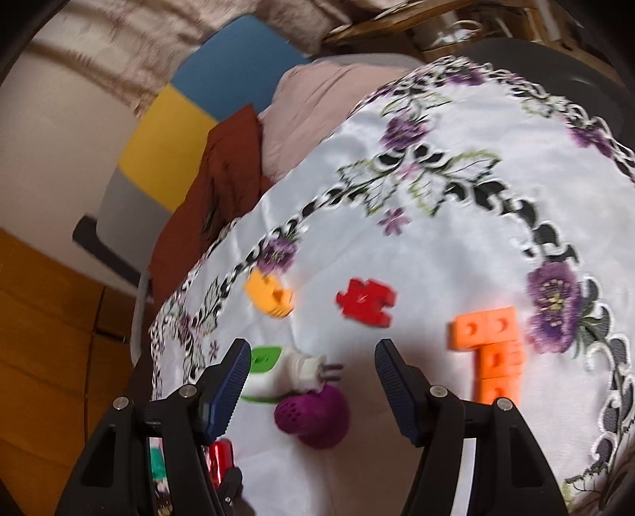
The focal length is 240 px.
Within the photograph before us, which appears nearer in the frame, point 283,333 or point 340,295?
point 340,295

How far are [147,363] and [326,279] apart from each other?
1.805 feet

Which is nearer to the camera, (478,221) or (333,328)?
(478,221)

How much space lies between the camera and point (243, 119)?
53.1 centimetres

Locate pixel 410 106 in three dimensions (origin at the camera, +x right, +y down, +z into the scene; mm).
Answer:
(129, -223, 240)

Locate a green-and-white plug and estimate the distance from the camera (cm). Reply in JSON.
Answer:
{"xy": [274, 369], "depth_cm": 17.4}

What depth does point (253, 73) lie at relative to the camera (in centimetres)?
58.2

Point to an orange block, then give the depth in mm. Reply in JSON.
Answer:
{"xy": [492, 349], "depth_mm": 107}

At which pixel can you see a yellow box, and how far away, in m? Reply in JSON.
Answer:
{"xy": [270, 296], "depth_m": 0.233}

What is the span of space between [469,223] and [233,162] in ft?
1.717

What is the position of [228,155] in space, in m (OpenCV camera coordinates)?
(-0.204, -0.295, 0.514)

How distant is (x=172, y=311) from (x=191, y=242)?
25.5cm

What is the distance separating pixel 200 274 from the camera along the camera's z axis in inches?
16.26

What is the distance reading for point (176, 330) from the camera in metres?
0.410

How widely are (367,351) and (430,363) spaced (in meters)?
0.051

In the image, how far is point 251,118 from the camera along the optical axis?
53.4cm

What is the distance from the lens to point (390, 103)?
26.6 cm

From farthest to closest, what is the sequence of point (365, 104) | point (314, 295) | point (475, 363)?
1. point (365, 104)
2. point (314, 295)
3. point (475, 363)

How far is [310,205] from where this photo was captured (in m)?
0.286

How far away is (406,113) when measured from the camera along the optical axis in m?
0.240
